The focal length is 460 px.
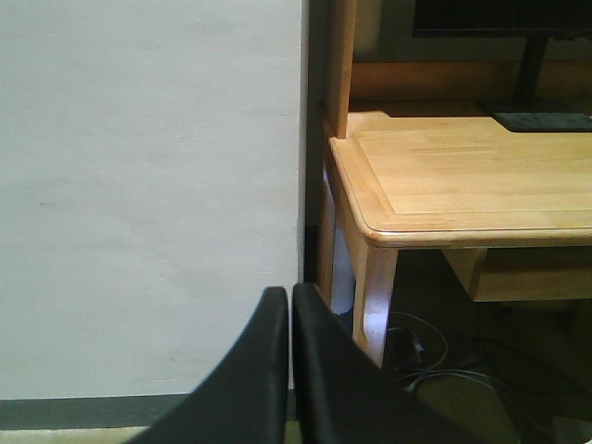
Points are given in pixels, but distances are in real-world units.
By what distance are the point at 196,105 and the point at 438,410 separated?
3.208 feet

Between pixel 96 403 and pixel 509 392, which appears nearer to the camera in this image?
pixel 96 403

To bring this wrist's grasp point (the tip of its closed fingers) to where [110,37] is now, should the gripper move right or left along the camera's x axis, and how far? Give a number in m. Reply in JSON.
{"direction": "left", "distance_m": 0.260}

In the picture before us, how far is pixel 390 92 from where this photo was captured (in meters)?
0.970

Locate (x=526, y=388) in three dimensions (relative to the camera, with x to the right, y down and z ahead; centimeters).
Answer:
(56.5, 44.4, 109.5)

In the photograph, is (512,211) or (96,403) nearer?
(512,211)

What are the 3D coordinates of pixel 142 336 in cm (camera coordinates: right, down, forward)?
(-29.9, 27.9, 95.5)

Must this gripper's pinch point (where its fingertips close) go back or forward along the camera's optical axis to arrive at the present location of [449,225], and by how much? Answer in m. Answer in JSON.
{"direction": "forward", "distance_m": 0.423}

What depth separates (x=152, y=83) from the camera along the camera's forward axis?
714mm

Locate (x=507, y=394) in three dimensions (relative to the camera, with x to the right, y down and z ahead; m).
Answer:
(0.579, 0.509, 1.220)

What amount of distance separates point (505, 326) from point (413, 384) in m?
0.395

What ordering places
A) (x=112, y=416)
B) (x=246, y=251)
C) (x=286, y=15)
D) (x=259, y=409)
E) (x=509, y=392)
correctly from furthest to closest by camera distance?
(x=509, y=392) → (x=112, y=416) → (x=246, y=251) → (x=286, y=15) → (x=259, y=409)

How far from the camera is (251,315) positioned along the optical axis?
0.947 meters

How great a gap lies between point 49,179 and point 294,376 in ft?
2.573

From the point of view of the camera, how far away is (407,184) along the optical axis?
2.072 feet

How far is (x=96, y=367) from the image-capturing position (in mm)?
985

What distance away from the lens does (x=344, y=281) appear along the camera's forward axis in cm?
117.8

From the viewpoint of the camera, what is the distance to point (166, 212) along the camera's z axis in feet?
2.700

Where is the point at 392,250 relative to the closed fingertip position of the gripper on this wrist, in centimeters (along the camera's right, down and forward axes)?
(12.8, 2.9, 43.7)

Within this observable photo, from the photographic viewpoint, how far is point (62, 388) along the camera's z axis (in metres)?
1.004

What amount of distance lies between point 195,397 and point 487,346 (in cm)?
148.0

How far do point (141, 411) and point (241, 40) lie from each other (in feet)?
2.780

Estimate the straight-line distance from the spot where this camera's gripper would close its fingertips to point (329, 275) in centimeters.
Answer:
106.2

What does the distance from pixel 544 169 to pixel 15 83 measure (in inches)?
30.22

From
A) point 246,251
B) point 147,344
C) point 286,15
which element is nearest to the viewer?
point 286,15

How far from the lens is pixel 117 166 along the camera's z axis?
2.544 feet

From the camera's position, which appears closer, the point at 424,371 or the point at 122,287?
the point at 122,287
